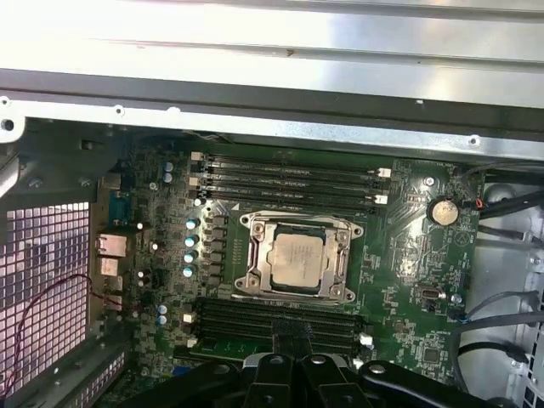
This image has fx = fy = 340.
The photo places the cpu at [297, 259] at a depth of 11.1 inches.
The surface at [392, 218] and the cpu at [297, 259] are 3.4 inches apart.
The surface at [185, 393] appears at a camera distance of 3.9 inches.
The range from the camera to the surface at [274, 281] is 11.2 inches.
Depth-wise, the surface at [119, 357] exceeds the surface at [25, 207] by 3.5 inches.
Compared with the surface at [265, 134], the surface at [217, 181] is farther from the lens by 6.0 inches.
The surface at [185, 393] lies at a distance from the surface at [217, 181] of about 8.0 inches.
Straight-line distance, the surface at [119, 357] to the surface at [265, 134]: 10.1 inches.
